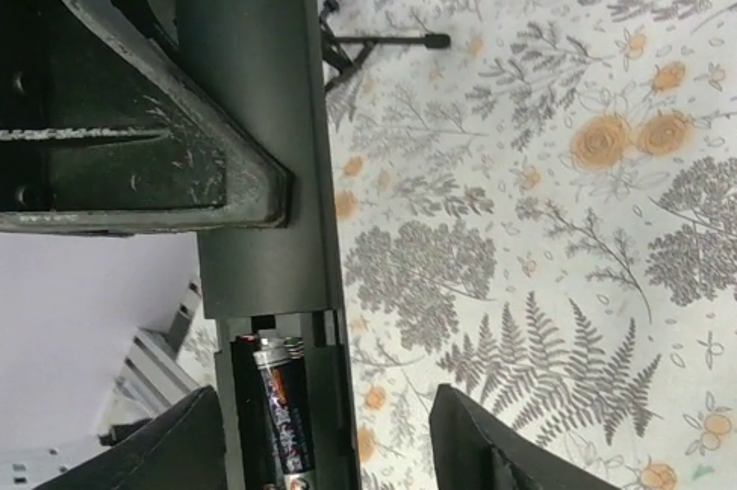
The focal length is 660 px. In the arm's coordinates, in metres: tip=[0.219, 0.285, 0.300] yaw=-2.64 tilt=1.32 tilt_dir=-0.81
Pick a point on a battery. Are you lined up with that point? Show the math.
Battery: at (280, 357)
Where the gripper would land if lowered straight down: (718, 482)
Error right in the image ≈ -0.017 m
Error up in the image ≈ 0.014 m
Image right, in the arm's axes = (cos(yaw), sin(yaw)) = (cos(-2.64), sin(-2.64)) = (-0.877, -0.481)
Image up, in the arm's axes = (-sin(yaw), cos(yaw)) = (0.481, -0.877)
Move = error right * image right + error up * image up = -0.017 * (-0.877, -0.481) + 0.014 * (0.481, -0.877) = (0.022, -0.004) m
Goal = tip + move = (0.219, 0.285) + (0.022, -0.004) = (0.241, 0.281) m
Length of the move = sqrt(0.022^2 + (-0.004)^2) = 0.022 m
Lined up (within 0.02 m)? 0.022 >= 0.02, so no
